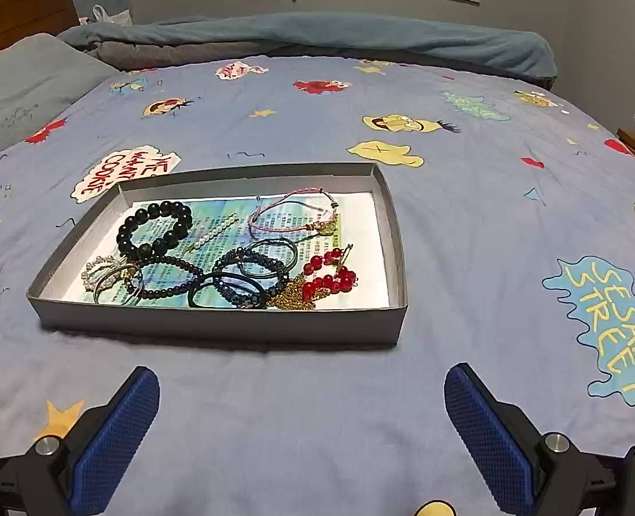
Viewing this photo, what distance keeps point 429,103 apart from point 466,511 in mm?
675

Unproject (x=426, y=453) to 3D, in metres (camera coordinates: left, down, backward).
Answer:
(-0.059, 0.103, -0.163)

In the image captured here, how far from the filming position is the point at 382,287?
260mm

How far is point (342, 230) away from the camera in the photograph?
0.316m

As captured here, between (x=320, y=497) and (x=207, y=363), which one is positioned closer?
(x=320, y=497)

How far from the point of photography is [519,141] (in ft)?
1.672

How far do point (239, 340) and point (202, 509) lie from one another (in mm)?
111

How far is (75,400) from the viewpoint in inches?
7.30

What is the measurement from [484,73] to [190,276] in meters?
1.123

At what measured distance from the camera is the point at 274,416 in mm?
184

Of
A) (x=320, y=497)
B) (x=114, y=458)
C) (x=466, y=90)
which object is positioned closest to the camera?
(x=114, y=458)

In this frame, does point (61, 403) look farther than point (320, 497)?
Yes

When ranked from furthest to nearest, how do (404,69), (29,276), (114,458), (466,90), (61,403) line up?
(404,69) > (466,90) > (29,276) > (61,403) > (114,458)

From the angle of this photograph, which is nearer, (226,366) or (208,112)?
(226,366)

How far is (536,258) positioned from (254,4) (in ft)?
7.459

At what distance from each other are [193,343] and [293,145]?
1.082ft

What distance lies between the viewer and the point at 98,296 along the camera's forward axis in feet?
0.861

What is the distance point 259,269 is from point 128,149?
387 millimetres

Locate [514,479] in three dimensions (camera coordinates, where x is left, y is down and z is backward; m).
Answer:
(-0.046, 0.049, -0.060)

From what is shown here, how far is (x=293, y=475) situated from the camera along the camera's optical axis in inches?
6.20

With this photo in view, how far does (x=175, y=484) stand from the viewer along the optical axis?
0.152 metres

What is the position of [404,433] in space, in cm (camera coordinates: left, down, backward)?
(-4.9, 9.5, -17.3)

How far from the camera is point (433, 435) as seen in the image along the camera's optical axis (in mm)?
171
